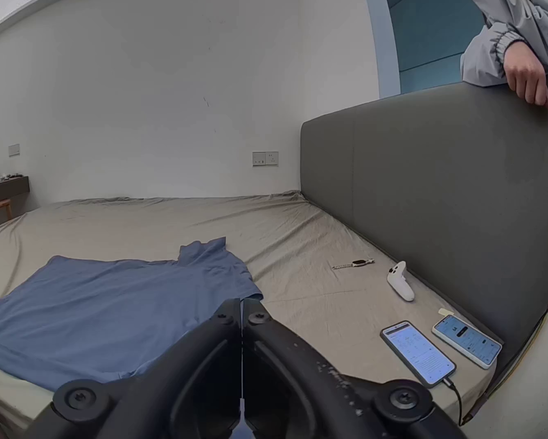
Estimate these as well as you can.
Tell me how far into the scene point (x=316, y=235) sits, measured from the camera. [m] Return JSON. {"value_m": 0.901}
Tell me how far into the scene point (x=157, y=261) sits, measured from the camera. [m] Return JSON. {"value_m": 0.653}
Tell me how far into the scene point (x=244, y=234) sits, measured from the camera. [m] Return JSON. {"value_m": 0.907}
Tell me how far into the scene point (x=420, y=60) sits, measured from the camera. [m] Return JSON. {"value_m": 3.776}
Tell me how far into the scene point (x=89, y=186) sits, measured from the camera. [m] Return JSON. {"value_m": 1.330}
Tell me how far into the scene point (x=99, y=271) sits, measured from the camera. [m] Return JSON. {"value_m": 0.547}
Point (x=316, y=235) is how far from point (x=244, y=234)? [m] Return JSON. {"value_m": 0.283}
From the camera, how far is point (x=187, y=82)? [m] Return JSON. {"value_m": 1.281}
